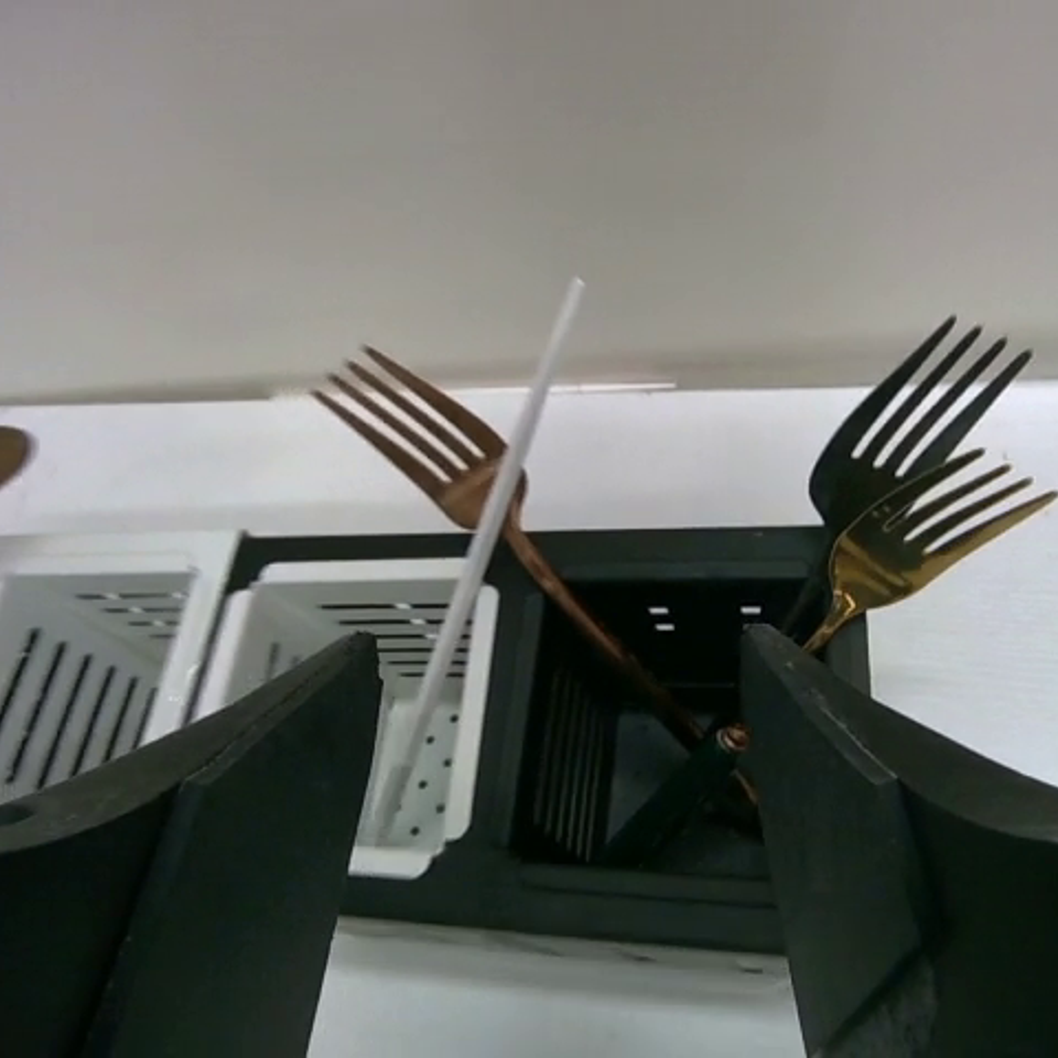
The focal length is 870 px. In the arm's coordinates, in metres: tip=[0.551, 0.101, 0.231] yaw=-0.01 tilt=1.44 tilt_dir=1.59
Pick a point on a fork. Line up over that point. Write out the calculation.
Fork: at (887, 556)
Where the gripper would land: (660, 821)
Error right in the image ≈ 0.066 m
Error up in the image ≈ 0.042 m
Image right, in the arm's axes = (cos(yaw), sin(yaw)) = (cos(-0.01), sin(-0.01)) = (1.000, -0.010)
Image up, in the arm's axes = (-sin(yaw), cos(yaw)) = (0.010, 1.000)
Move = error right × image right + error up × image up = 0.066 × (1.000, -0.010) + 0.042 × (0.010, 1.000) = (0.066, 0.041) m
New position = tip + move = (0.551, 0.101) + (0.066, 0.041) = (0.617, 0.142) m
Distance to move = √(0.066² + 0.041²) = 0.078 m
Already lined up (within 0.02 m)? 0.078 ≥ 0.02, so no
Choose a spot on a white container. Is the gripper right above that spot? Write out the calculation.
White container: at (300, 607)
Where the gripper would land: (660, 821)
Error right in the image ≈ -0.106 m
Error up in the image ≈ 0.065 m
Image right, in the arm's axes = (cos(yaw), sin(yaw)) = (cos(-0.01), sin(-0.01)) = (1.000, -0.010)
Image up, in the arm's axes = (-sin(yaw), cos(yaw)) = (0.010, 1.000)
Move = error right × image right + error up × image up = -0.106 × (1.000, -0.010) + 0.065 × (0.010, 1.000) = (-0.105, 0.066) m
New position = tip + move = (0.551, 0.101) + (-0.105, 0.066) = (0.446, 0.167) m
Distance to move = √((-0.105)² + 0.066²) = 0.124 m
Lined up (within 0.02 m)? 0.124 ≥ 0.02, so no
